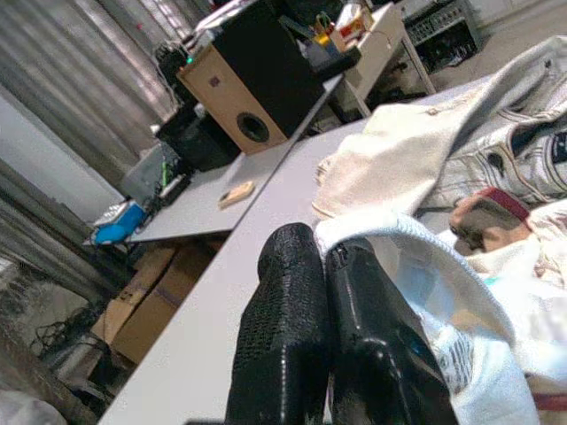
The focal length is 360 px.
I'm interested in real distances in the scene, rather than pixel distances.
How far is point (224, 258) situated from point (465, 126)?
519mm

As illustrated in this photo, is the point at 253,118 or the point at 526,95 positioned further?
the point at 253,118

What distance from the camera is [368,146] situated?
1.637 feet

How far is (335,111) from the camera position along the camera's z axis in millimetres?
1160

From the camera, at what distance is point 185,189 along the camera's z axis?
132.6cm

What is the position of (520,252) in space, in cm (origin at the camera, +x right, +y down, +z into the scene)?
(21.6, 3.4, 32.3)

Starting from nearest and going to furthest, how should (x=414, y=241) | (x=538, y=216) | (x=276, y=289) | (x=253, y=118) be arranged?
(x=276, y=289)
(x=414, y=241)
(x=538, y=216)
(x=253, y=118)

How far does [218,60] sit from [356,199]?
0.593 meters

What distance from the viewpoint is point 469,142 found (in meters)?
0.413

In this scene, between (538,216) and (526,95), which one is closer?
(538,216)

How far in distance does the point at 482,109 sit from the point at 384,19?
1.016 meters

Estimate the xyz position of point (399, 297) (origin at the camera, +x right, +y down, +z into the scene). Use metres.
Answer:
(0.022, 0.016, 0.069)

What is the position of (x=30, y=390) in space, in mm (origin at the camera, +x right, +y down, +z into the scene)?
(-744, 514, 1048)

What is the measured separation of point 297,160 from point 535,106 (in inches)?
20.78

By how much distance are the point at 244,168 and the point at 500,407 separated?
100.1cm

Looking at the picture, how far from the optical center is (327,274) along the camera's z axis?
0.075m

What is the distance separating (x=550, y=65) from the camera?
1.443 ft

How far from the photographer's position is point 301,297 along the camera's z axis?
0.065 meters

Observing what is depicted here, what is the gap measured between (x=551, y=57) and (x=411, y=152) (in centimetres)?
21.1

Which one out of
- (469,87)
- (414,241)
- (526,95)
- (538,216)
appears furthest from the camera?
(469,87)

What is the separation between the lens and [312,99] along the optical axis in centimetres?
104.8

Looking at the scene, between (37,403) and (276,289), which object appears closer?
(276,289)

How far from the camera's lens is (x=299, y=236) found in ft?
0.272
